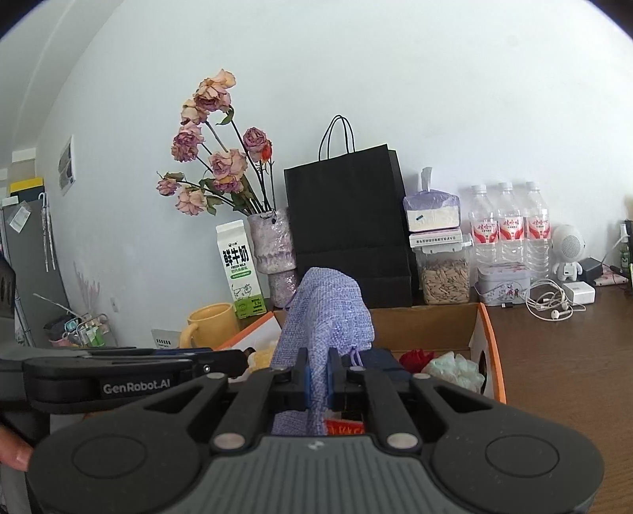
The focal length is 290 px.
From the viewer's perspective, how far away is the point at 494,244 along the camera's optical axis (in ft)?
1.731

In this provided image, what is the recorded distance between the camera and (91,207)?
1.292 m

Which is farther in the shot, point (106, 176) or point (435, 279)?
point (106, 176)

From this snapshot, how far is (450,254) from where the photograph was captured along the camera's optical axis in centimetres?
51.8

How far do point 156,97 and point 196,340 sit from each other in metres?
1.011

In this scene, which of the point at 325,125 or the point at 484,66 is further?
the point at 325,125

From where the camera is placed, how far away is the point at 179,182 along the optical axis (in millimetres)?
704

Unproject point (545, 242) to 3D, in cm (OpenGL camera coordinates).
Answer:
(48.1, 9.1, -47.8)

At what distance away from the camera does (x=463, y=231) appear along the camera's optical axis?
0.571 meters

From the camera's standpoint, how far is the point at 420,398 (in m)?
0.077

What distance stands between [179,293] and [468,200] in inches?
40.96

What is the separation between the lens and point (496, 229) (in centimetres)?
52.3

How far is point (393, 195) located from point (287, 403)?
50.9 cm

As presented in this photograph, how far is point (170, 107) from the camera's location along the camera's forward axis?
2.769 ft

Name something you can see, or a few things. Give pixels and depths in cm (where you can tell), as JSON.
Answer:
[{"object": "pale crumpled wad", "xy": [455, 369], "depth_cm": 25.1}, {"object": "dark wooden table", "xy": [562, 375], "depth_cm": 24.9}, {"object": "purple woven pouch", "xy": [325, 316]}]

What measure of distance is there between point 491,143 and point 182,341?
73.9cm

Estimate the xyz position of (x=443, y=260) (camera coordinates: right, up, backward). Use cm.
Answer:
(24.3, 4.8, -53.2)

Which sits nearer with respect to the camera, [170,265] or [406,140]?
[406,140]
